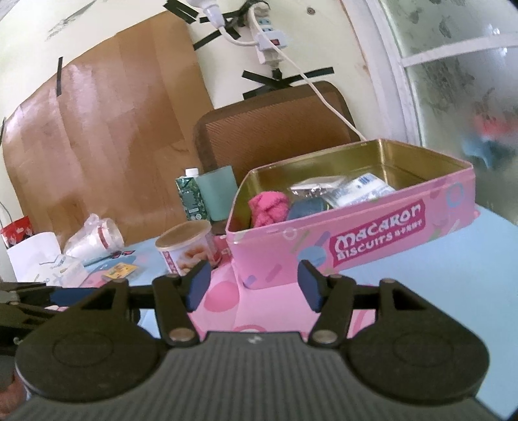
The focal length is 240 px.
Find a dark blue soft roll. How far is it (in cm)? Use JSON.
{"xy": [306, 207], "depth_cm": 31.5}
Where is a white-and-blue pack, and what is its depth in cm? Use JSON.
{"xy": [359, 191], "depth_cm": 31.8}
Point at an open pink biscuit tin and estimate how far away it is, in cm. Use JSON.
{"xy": [356, 245], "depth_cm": 21.2}
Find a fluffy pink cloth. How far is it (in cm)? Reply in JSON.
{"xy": [268, 207], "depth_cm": 32.3}
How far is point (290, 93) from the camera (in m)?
0.48
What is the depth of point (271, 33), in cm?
39.7
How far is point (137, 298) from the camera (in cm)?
7.8
